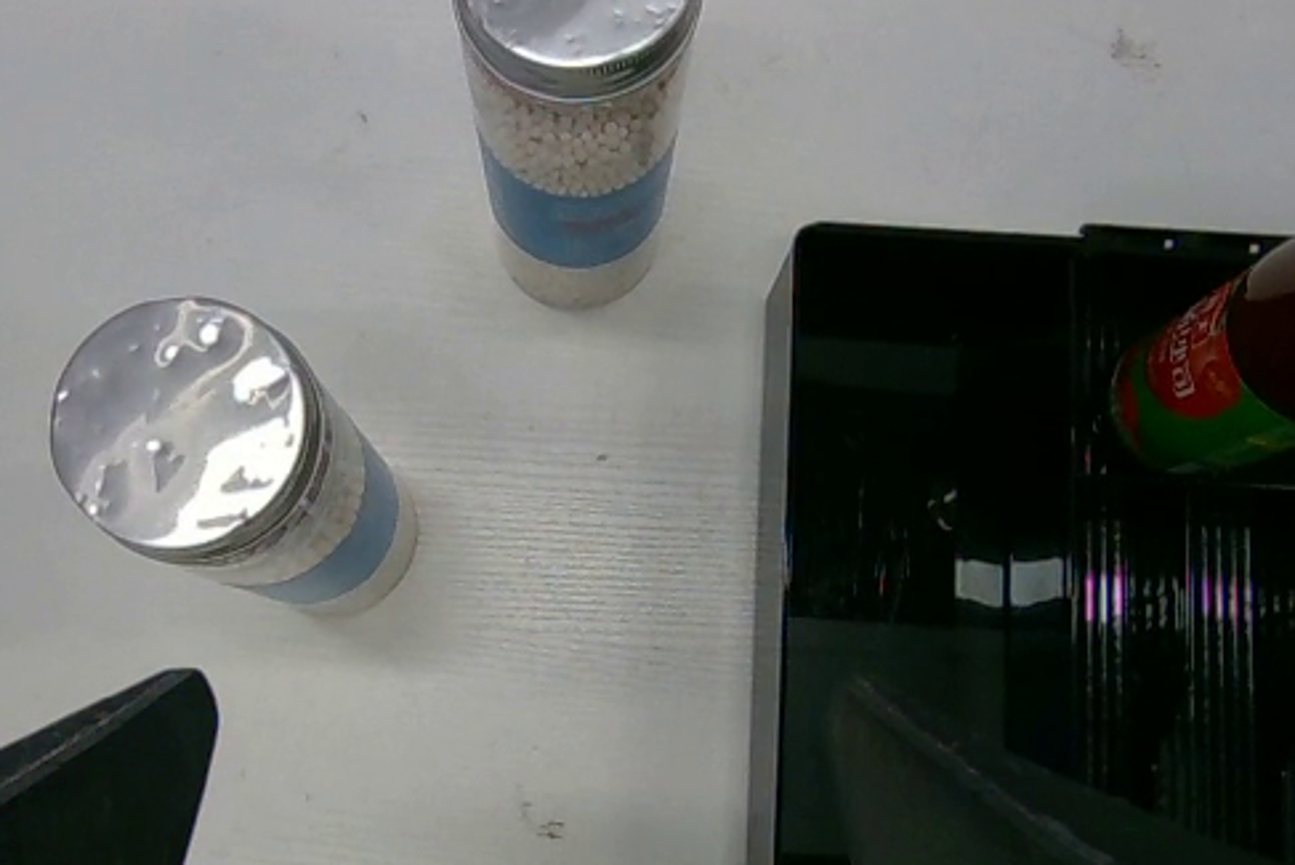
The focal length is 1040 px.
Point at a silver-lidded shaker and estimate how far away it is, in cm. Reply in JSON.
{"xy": [578, 11], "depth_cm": 23.1}
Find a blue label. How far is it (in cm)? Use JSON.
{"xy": [559, 227], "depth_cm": 31.1}
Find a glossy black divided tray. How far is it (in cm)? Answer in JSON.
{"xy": [1192, 645], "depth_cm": 35.0}
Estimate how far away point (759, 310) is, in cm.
37.6
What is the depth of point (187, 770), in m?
0.140
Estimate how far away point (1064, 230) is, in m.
0.376
